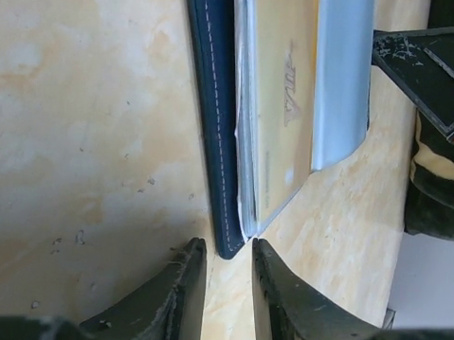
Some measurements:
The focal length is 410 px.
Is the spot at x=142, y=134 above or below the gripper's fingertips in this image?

Above

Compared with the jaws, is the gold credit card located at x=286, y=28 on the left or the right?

Right

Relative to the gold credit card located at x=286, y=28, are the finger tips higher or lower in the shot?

Lower

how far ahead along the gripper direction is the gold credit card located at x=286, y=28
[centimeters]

6.2 cm

